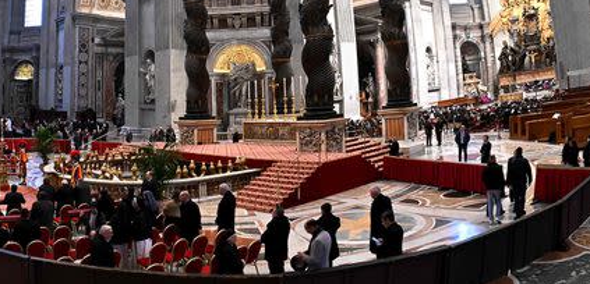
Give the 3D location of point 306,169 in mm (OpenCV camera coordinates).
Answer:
(176, 515, 9863)

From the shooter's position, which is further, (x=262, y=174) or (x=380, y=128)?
(x=380, y=128)

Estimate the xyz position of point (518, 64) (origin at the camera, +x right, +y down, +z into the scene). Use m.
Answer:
(12.96, -4.67, 30.77)

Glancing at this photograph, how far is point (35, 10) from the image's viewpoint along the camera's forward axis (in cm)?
3231

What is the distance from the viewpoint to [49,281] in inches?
169

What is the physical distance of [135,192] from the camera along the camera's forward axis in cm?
956

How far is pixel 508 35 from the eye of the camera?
32012 millimetres

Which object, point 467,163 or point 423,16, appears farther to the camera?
point 423,16

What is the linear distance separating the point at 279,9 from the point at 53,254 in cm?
1067

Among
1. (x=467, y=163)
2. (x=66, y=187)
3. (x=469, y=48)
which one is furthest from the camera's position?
(x=469, y=48)

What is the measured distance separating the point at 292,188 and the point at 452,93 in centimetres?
2566

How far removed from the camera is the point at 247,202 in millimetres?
9663

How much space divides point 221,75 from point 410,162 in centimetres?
1430

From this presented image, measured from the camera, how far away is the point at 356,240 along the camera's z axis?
6.97m

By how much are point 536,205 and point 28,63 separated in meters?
34.0

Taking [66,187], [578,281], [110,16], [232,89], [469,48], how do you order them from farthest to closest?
[469,48] → [110,16] → [232,89] → [66,187] → [578,281]

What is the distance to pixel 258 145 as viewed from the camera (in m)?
13.3

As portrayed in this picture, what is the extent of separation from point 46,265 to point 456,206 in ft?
21.7

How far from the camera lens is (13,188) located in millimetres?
6749

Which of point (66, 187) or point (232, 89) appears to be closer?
point (66, 187)

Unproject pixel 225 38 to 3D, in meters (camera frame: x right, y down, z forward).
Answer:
(-3.38, -4.99, 23.07)

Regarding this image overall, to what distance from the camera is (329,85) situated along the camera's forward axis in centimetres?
1134

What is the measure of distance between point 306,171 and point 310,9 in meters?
3.68
